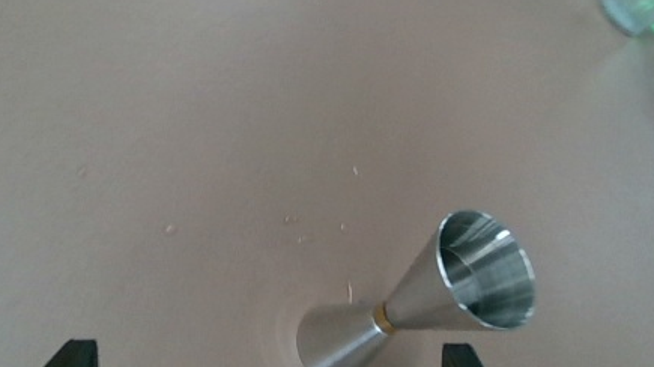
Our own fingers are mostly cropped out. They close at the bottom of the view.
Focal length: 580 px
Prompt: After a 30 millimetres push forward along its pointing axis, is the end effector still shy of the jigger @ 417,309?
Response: yep

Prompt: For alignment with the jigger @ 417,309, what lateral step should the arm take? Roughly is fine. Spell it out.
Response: fifty-three millimetres right

